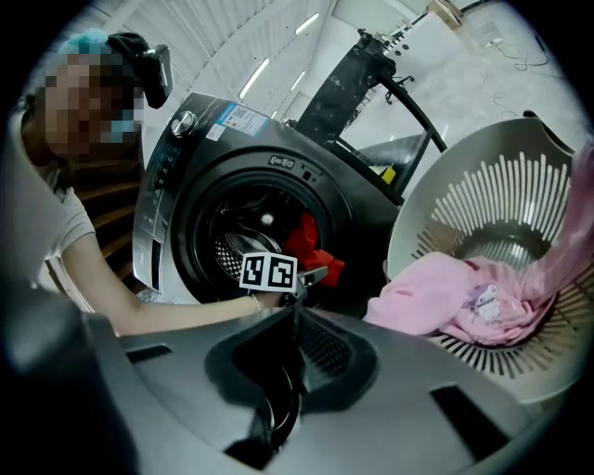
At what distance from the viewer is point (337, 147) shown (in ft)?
1.424

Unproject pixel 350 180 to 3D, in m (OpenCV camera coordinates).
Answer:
(0.130, -0.150, 0.330)

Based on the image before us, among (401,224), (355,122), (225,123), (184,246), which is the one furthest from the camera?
(355,122)

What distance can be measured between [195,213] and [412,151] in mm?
905

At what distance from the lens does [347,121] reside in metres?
0.392

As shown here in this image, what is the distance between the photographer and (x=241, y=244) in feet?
2.516

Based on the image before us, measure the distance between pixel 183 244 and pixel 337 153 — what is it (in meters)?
0.559

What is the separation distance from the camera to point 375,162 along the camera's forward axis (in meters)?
0.766

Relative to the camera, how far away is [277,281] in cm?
22.2

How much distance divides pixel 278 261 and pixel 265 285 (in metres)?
0.046

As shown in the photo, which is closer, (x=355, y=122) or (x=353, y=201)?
(x=353, y=201)

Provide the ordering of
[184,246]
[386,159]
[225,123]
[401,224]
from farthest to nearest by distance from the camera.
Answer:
[386,159] > [184,246] > [225,123] > [401,224]

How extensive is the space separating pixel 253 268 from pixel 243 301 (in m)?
0.066

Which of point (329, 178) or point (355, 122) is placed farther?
point (355, 122)

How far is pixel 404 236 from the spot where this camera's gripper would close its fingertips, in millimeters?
220

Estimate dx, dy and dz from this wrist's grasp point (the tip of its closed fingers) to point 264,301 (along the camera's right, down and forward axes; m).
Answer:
(-0.056, 0.061, 0.134)

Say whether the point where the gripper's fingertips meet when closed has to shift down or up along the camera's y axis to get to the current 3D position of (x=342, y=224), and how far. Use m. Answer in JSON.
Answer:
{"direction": "up", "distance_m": 0.093}

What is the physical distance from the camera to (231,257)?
691 millimetres

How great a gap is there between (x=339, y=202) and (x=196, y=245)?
378 mm

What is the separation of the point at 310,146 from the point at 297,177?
0.269ft

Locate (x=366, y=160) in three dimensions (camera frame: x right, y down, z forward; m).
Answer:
(0.486, -0.568, 0.882)

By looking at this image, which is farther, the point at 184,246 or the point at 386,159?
the point at 386,159

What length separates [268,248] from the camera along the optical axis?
79.5cm

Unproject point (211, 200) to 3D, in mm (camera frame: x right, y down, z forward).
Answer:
(-205, -89, 287)

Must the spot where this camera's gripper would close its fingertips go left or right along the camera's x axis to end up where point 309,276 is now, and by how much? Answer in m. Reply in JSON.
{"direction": "right", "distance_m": 0.029}

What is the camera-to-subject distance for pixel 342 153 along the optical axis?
44.9cm

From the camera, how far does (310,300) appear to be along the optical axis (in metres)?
0.414
